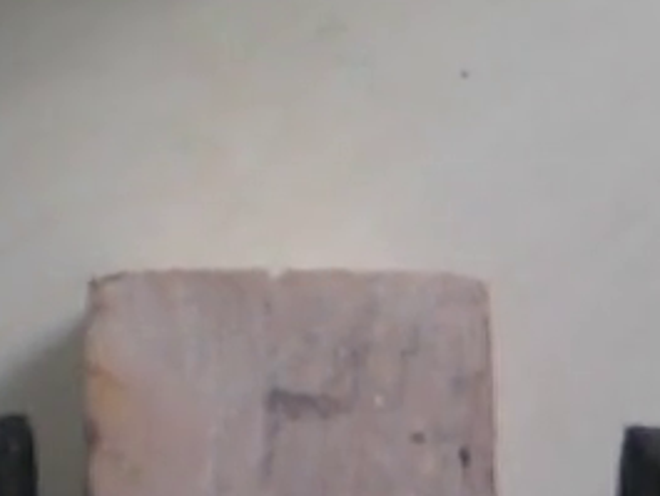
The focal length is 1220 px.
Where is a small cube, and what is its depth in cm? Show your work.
Pixel: (295, 429)
Edges: (88, 489), (494, 489)
Apparent size = 494 - 88 = 406 px
Physical size ≈ 3.8 cm
Depth = focal length · physical size / apparent size = 1220 · 3.8 / 406 = 11.4 cm
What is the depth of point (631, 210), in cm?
16.1
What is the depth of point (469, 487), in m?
0.115
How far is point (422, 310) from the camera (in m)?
0.117
